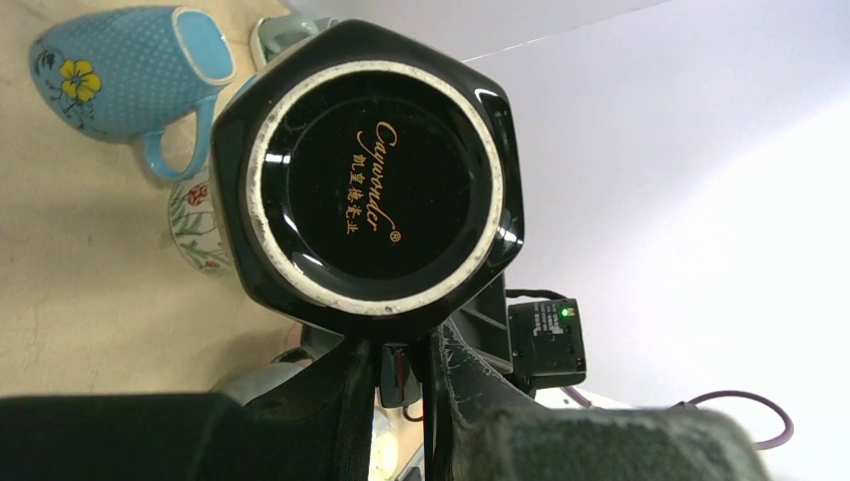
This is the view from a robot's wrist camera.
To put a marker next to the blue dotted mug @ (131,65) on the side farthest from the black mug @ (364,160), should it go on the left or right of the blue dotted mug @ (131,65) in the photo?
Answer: left
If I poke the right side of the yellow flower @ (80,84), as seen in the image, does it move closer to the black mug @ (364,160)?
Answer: no
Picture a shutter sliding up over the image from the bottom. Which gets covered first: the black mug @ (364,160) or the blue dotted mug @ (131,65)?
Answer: the black mug
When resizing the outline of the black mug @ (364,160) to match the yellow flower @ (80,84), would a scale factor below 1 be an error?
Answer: no
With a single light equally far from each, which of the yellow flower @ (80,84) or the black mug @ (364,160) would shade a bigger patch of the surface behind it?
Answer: the black mug
